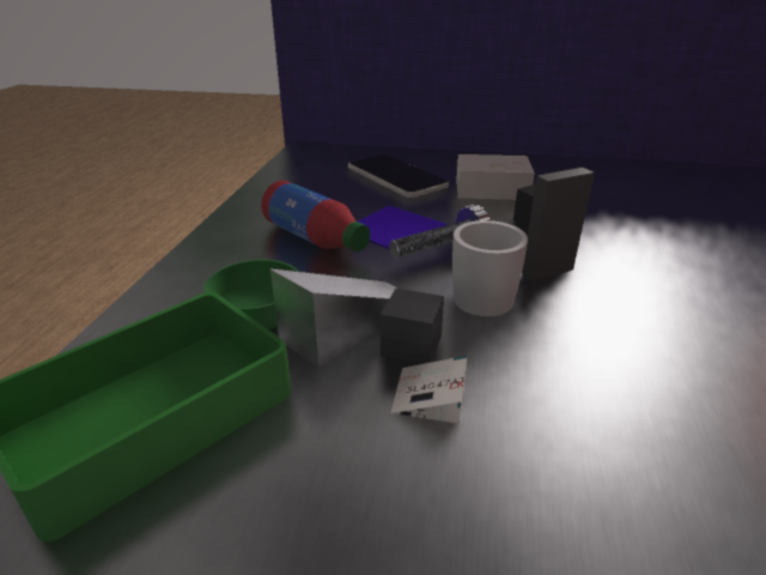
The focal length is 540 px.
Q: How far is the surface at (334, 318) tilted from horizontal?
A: Roughly 90°.
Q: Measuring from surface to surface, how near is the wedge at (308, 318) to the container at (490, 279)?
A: Roughly 3 cm.
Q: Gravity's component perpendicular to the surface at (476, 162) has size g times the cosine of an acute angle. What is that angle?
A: Roughly 0°.
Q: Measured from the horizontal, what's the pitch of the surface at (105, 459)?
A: Roughly 90°.
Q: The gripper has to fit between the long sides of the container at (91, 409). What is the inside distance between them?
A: Roughly 10 cm.
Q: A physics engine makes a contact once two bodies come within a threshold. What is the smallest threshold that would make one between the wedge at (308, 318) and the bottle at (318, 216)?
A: Roughly 5 cm.
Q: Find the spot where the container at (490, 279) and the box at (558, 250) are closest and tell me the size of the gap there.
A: Roughly 3 cm.
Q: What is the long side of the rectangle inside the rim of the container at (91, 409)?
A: Roughly 17 cm.
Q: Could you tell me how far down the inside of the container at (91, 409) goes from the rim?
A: Roughly 4 cm.
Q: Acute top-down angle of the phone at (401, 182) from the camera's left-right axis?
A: Roughly 54°.
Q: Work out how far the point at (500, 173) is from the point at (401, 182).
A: Roughly 14 cm.
